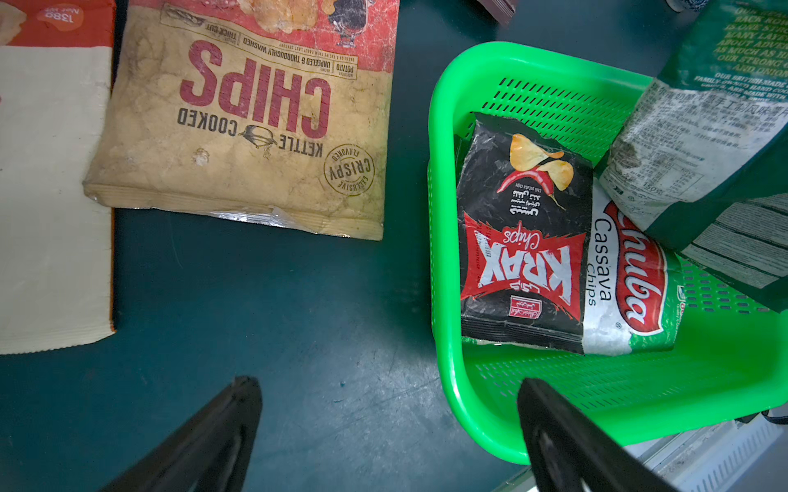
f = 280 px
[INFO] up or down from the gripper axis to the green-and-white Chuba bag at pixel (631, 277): Down.
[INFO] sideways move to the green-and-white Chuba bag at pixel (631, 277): 23.4 centimeters to the right.
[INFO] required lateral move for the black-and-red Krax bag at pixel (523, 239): Right.
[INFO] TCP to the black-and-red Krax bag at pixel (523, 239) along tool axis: 15.1 centimeters.
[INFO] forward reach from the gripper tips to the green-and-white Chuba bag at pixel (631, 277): 16.0 centimeters.
